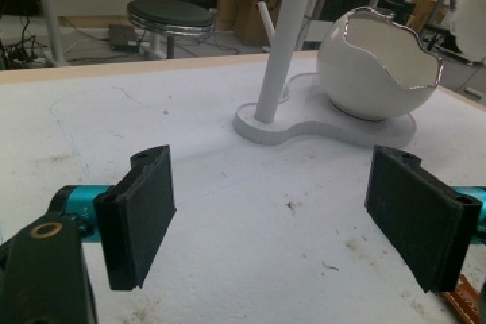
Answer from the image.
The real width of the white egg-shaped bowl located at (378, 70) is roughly 12.3 centimeters.
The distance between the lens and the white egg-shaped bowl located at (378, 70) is 28.3 centimeters.
